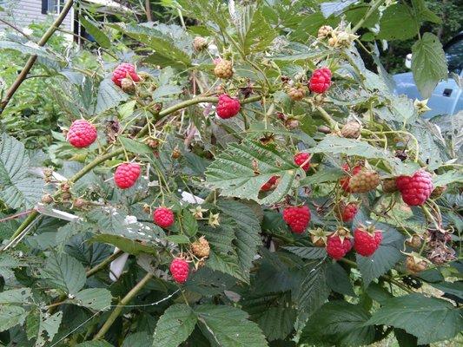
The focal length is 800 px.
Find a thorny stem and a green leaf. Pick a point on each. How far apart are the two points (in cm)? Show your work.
Thorny stem: at (122, 305), depth: about 57.1 cm
Green leaf: at (251, 172), depth: about 48.3 cm
Offset in the image plane: about 13.2 cm
Depth offset = 57.1 - 48.3 = 8.8 cm
Straight-line distance = sqrt(offset in the image plane^2 + depth offset^2) = sqrt(13.2^2 + 8.8^2) = 15.9 cm
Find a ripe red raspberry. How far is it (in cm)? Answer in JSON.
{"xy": [415, 187], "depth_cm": 44.7}
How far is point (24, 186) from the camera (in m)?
0.528
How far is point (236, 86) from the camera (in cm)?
53.2
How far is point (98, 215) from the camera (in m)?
0.531
